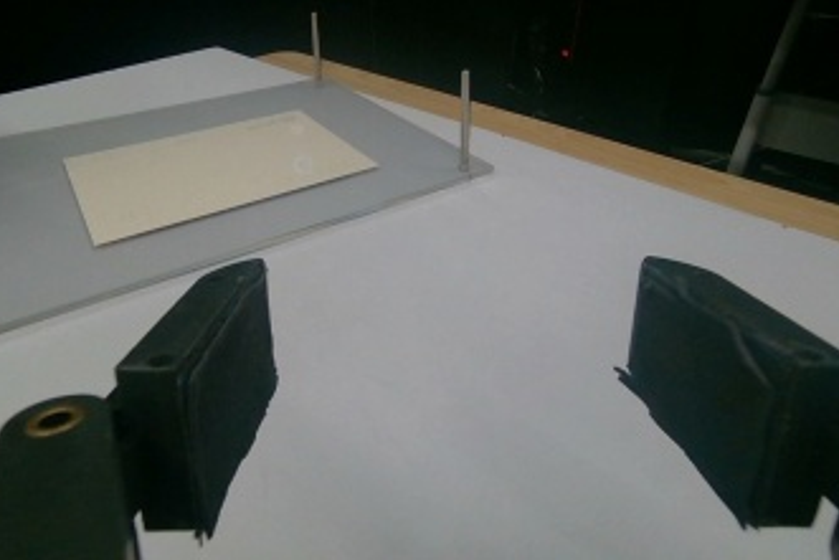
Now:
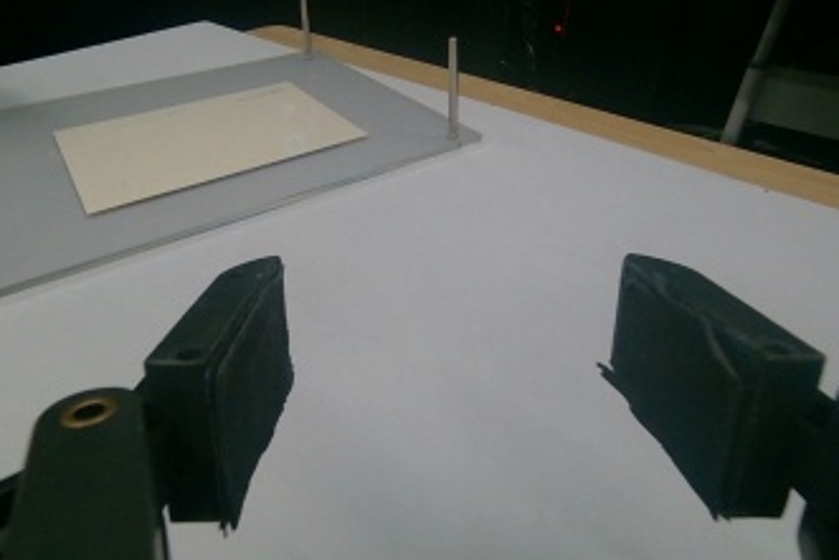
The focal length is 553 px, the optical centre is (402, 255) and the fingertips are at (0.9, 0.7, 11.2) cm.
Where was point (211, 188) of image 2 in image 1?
[221, 219]
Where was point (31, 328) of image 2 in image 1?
[34, 366]
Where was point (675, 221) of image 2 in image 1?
[690, 257]
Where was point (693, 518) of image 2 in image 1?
out of view
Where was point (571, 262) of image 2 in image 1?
[582, 294]
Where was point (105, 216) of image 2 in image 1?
[113, 248]
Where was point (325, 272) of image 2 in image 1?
[335, 306]
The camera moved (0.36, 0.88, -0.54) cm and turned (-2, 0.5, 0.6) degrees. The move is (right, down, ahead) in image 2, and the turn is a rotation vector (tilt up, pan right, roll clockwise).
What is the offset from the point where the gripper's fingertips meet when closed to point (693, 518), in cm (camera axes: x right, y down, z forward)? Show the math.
In image 1: out of view, so can't triangulate
Depth ~ 17.1 cm
Right of the camera = (x - centre x) * depth / focal length = (693 - 402) * 17.1 / 553 = 9.0 cm
Down from the camera = (y - centre y) * depth / focal length = (518 - 255) * 17.1 / 553 = 8.1 cm
From the fingertips = (right, down, depth) - fingertips = (9.0, 8.1, 17.1) - (0.9, 0.7, 11.2) = (8.1, 7.4, 5.9) cm
Is that point where the fingertips would close? no
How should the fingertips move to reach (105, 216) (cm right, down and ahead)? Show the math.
In image 1: (113, 248)
Lens distortion: small
Without the rotation = (113, 248) rotated by (2, -0.5, -0.6) degrees = (106, 232)
Parallax in y = 232 - 216 = 16 px
Pixels from centre = 232 - 255 = -23 px
Depth = (focal length * move down - pixels from centre * move ahead) / parallax = (553 * 0.88 - (-23) * (-0.54)) / 16 = (486.64 - 12.42) / 16 = 474.22 / 16 = 29.6 cm
Right of the camera = (x - centre x) * depth / focal length = (105 - 402) * 29.6 / 553 = -15.9 cm
Down from the camera = (y - centre y) * depth / focal length = (216 - 255) * 29.6 / 553 = -2.1 cm
From the fingertips = (right, down, depth) - fingertips = (-15.9, -2.1, 29.6) - (0.9, 0.7, 11.2) = (-16.8, -2.8, 18.4) cm
Is that point where the fingertips would close? no
